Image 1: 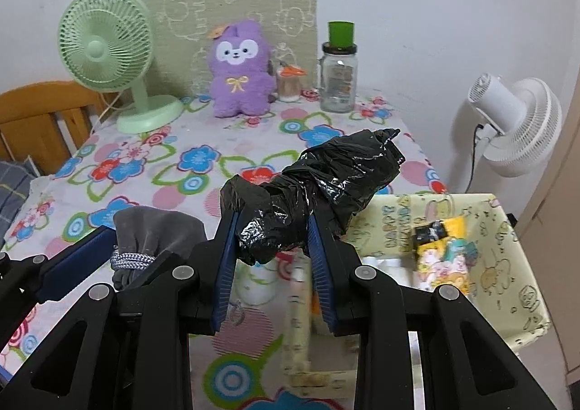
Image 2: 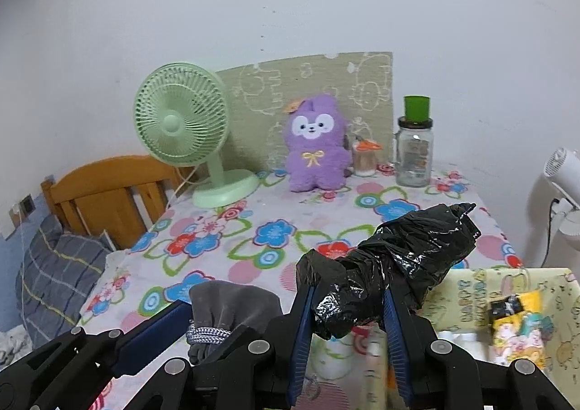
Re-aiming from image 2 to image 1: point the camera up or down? Down.
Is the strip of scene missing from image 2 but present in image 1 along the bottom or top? Bottom.
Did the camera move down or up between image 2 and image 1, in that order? Down.
